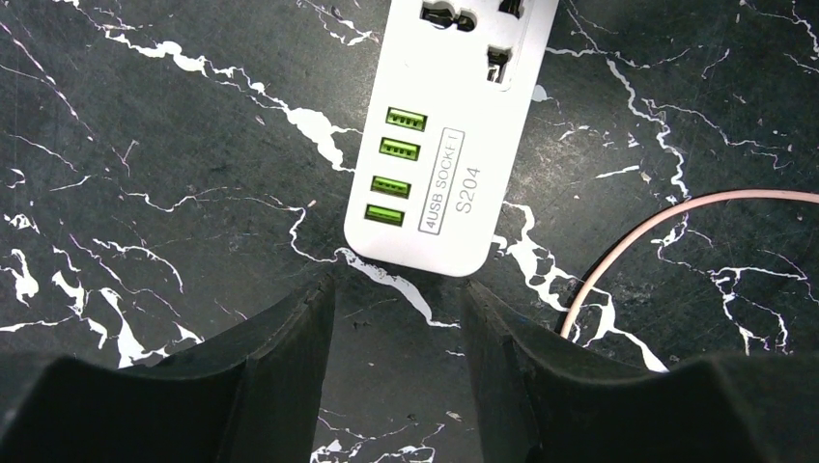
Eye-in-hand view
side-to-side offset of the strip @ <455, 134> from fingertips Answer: 0.019 meters right
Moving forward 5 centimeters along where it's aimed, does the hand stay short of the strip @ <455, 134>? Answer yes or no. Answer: no
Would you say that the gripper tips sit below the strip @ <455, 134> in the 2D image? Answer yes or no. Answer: yes
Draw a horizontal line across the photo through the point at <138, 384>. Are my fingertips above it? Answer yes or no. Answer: yes
